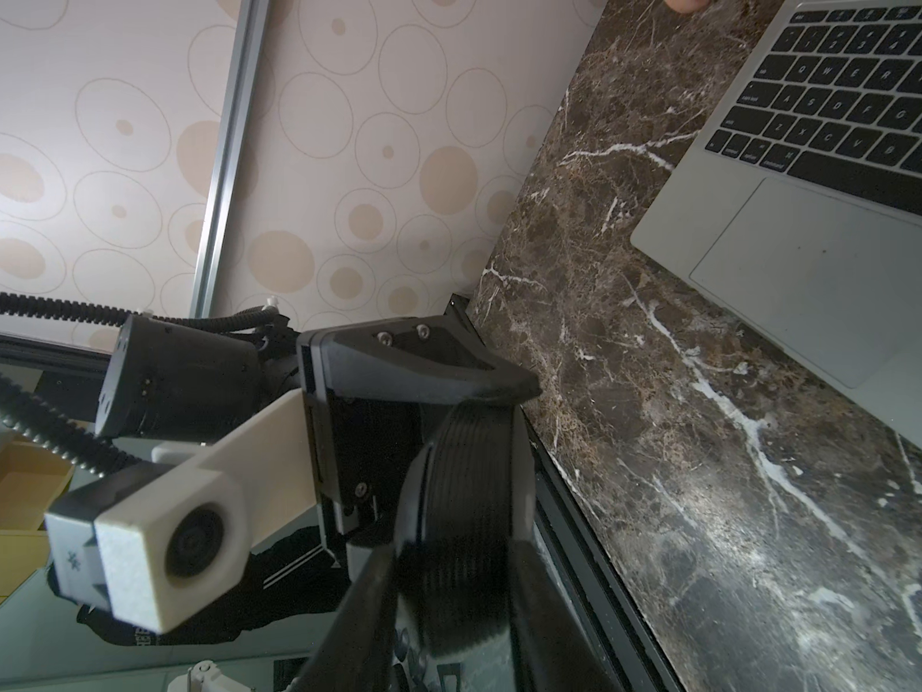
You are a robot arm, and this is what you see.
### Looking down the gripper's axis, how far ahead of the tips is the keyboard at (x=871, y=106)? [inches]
8.7 inches

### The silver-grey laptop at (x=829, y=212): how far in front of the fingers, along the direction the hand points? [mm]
202 millimetres

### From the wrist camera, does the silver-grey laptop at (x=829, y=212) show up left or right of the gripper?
Right

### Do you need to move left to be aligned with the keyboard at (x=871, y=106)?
No

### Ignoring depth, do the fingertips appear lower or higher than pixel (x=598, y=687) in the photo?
Higher

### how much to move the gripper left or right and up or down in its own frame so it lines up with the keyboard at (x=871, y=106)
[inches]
Right 10.4 inches and up 4.1 inches

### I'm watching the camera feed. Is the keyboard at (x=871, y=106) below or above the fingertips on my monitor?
Above

